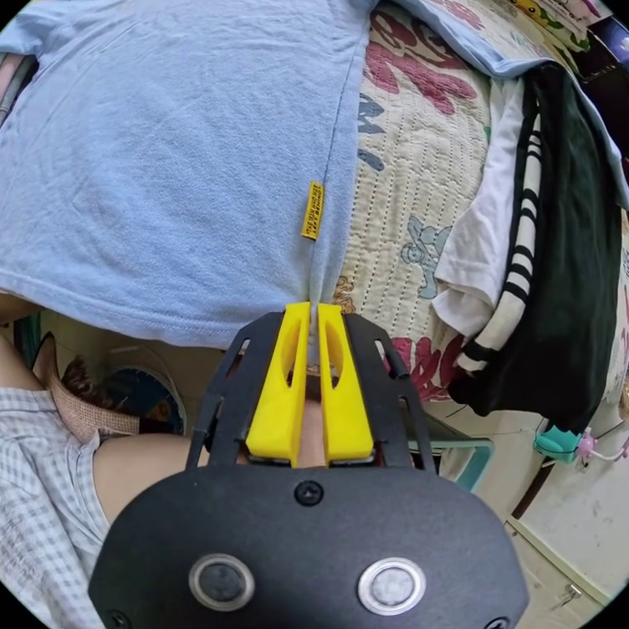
Point (165, 309) — depth in inches? Round it. Reply in plain English. Around 6 in.
Compute the depth of point (421, 319) in camera coordinates. Measure in inches. Round it. Reply in plain English. 8 in, roughly.
Let me know the depth of point (416, 220). Measure in inches. Round it. Reply in plain English. Approximately 8 in.
